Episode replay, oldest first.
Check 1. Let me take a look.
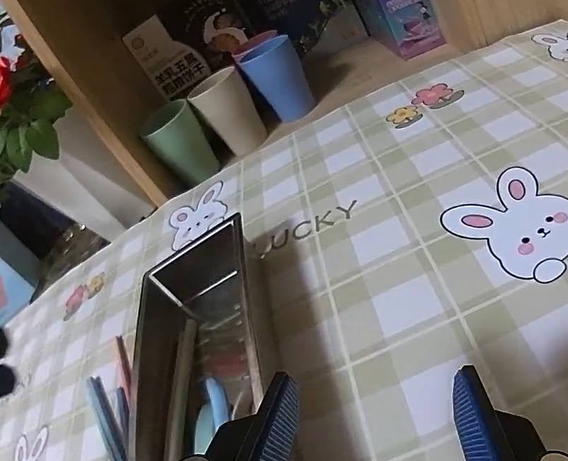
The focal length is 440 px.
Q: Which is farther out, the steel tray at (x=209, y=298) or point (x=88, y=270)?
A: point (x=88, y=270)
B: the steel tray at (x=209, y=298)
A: A
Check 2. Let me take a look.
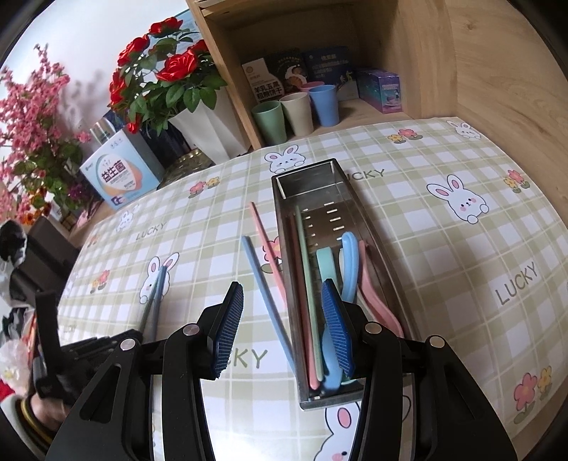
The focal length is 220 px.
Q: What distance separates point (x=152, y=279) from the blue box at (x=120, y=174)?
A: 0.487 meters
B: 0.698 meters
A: A
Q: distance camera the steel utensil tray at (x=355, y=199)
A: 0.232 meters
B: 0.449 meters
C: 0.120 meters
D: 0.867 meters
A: A
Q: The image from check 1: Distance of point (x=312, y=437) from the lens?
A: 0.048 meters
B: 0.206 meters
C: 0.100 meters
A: B
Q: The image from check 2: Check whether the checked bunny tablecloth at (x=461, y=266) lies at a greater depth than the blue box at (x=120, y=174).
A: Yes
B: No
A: B
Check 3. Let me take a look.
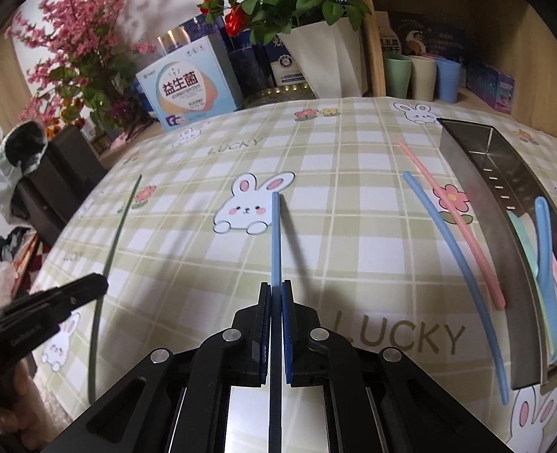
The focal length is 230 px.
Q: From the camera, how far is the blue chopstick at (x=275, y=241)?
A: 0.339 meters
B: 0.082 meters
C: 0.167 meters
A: C
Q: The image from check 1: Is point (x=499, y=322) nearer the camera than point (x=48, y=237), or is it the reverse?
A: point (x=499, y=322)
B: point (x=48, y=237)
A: A
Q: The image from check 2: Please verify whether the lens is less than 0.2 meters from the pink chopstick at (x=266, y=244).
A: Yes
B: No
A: B
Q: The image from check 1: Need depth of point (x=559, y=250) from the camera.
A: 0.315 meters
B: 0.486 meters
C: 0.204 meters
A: C
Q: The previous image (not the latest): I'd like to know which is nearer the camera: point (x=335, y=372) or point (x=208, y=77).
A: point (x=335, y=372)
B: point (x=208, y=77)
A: A
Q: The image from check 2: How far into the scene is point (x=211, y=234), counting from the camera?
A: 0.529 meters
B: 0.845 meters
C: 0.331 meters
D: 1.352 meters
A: C
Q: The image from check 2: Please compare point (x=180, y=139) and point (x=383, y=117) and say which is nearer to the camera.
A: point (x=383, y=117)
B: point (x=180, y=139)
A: A
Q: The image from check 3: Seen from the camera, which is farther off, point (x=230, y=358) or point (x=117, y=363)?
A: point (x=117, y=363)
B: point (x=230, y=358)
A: A
